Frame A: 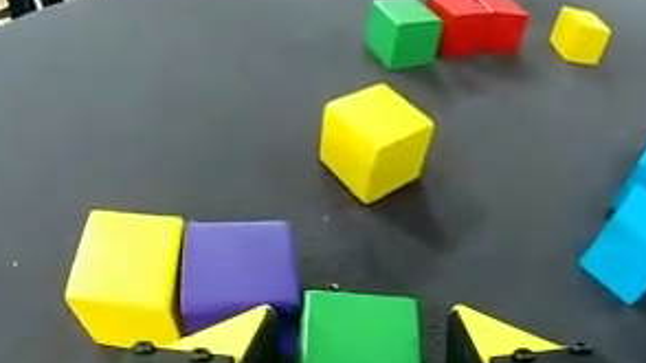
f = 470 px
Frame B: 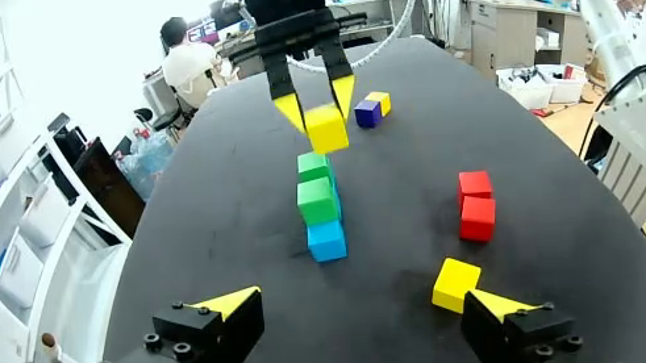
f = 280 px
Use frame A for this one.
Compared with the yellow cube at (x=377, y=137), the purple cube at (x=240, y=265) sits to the left in the photo.
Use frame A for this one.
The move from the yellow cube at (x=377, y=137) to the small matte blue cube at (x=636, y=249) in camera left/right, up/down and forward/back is 9.7cm to the right, 4.2cm down and 1.1cm back.
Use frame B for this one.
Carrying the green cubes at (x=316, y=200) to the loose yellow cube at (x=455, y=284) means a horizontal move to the right in the frame.
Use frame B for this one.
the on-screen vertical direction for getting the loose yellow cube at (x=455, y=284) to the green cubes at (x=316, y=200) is up
